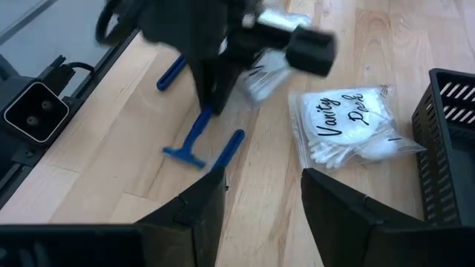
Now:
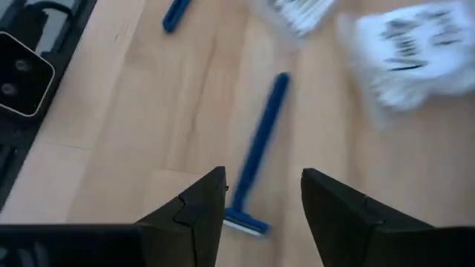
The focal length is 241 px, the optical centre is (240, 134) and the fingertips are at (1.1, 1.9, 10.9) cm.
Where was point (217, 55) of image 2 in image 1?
[192, 113]
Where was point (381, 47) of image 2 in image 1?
[316, 117]
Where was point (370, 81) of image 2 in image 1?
[307, 142]
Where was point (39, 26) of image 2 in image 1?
[67, 79]
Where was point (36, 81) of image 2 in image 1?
[53, 116]
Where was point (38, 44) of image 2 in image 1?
[62, 91]
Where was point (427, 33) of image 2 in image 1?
[346, 110]
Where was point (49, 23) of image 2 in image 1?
[74, 77]
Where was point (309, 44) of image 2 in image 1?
[262, 109]
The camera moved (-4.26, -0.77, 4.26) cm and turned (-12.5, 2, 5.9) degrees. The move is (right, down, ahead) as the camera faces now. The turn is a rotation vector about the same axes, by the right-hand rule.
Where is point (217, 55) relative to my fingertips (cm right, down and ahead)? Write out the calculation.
Same point in image 1: (192, 113)
Lens distortion: small
Corrected for the turn = (192, 113) rotated by (12.5, -2, -5.9) degrees = (176, 64)
Parallax in x = 176 - 217 = -41 px
Pixels from centre = 176 - 240 = -64 px
Depth = (focal length * move right - pixels from centre * move ahead) / parallax = (241 * (-4.26) - (-64) * 4.26) / (-41) = (-1026.66 - (-272.64)) / (-41) = -754.02 / (-41) = 18.4 cm
Right of the camera = (x - centre x) * depth / focal length = (217 - 240) * 18.4 / 241 = -1.8 cm
Down from the camera = (y - centre y) * depth / focal length = (55 - 134) * 18.4 / 241 = -6.0 cm
From the fingertips = (right, down, depth) - fingertips = (-1.8, -6.0, 18.4) - (1.1, 1.9, 10.9) = (-2.9, -7.9, 7.5) cm
Is that point where the fingertips would close? no
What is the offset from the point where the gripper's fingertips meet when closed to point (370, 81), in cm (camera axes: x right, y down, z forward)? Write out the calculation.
Same point in image 1: (307, 142)
Lens distortion: small
Corrected for the turn = (307, 142) rotated by (12.5, -2, -5.9) degrees = (297, 83)
Parallax in x = 297 - 370 = -73 px
Pixels from centre = 297 - 240 = 57 px
Depth = (focal length * move right - pixels from centre * move ahead) / parallax = (241 * (-4.26) - 57 * 4.26) / (-73) = (-1026.66 - 242.82) / (-73) = -1269.48 / (-73) = 17.4 cm
Right of the camera = (x - centre x) * depth / focal length = (370 - 240) * 17.4 / 241 = 9.4 cm
Down from the camera = (y - centre y) * depth / focal length = (81 - 134) * 17.4 / 241 = -3.8 cm
From the fingertips = (right, down, depth) - fingertips = (9.4, -3.8, 17.4) - (1.1, 1.9, 10.9) = (8.3, -5.7, 6.5) cm
Is that point where the fingertips would close? no
